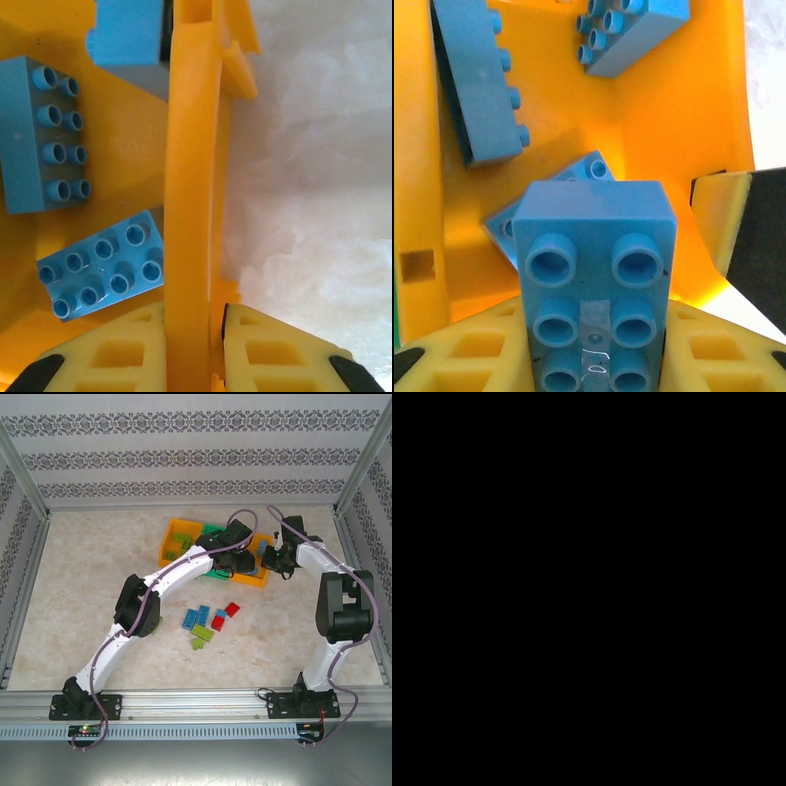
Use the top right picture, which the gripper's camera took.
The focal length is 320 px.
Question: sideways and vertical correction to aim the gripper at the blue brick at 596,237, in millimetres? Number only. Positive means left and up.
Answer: [0, 39]

